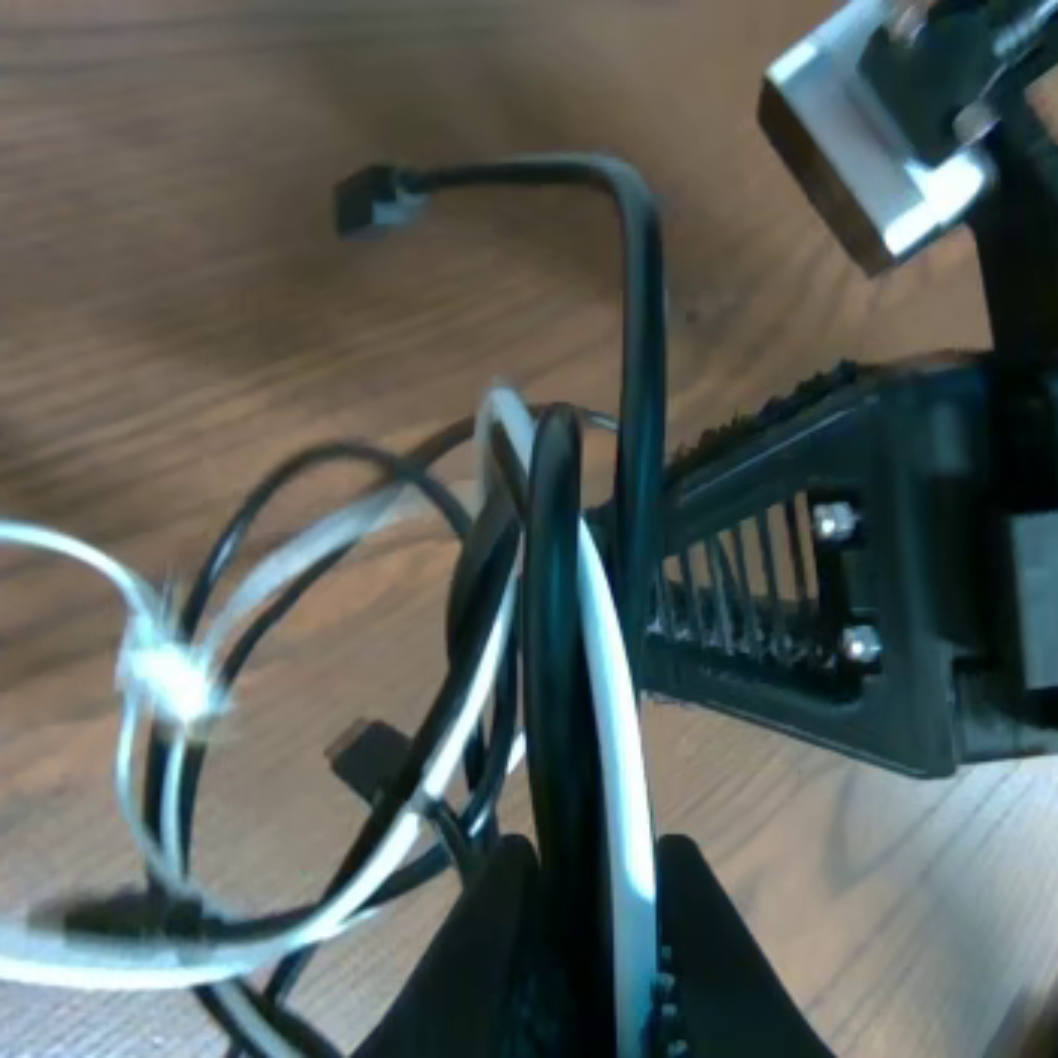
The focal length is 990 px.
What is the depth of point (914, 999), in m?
0.463
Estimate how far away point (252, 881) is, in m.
0.295
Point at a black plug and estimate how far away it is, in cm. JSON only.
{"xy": [379, 207], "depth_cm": 37.1}
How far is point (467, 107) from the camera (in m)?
0.408
